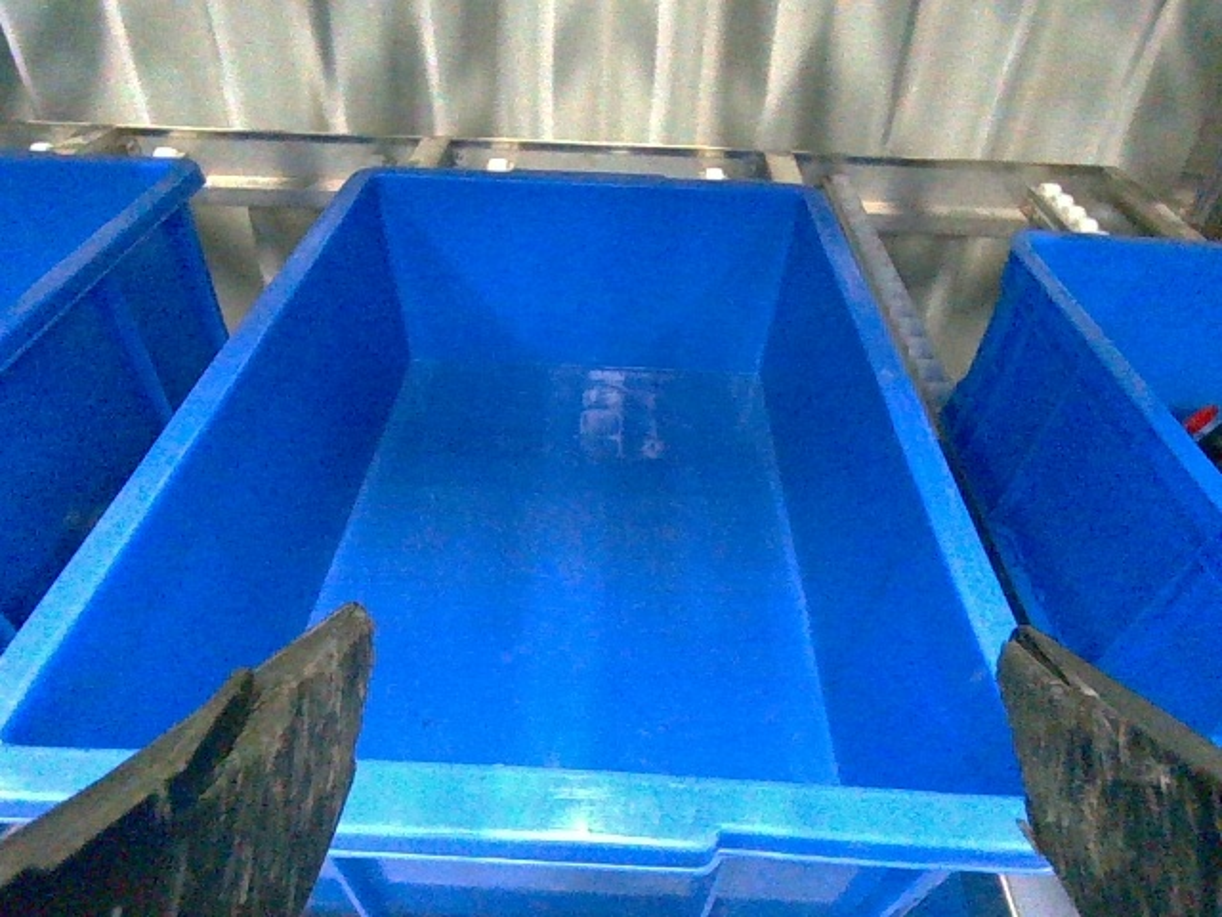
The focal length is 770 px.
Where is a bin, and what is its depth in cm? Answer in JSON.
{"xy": [596, 428], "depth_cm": 64.3}
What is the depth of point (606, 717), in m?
0.440
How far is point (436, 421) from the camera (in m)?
0.644
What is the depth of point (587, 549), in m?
0.540
